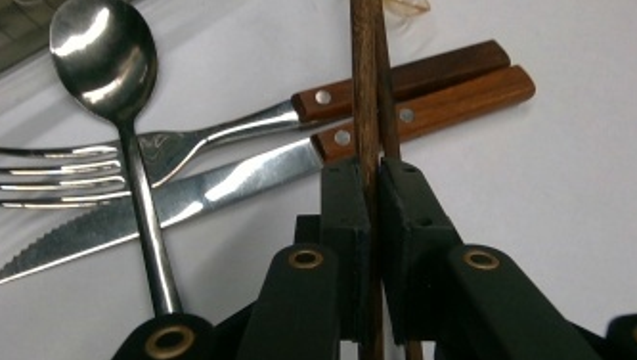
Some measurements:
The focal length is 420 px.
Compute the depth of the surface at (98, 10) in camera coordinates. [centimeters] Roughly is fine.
16 cm.
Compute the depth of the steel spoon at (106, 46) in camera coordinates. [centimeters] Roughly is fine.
15 cm.
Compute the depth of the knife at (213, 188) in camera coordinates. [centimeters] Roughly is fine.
14 cm.
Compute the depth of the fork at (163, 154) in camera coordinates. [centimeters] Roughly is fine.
15 cm.
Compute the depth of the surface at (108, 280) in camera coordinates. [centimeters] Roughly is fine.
13 cm.
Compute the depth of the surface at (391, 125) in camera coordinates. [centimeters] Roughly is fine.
14 cm.
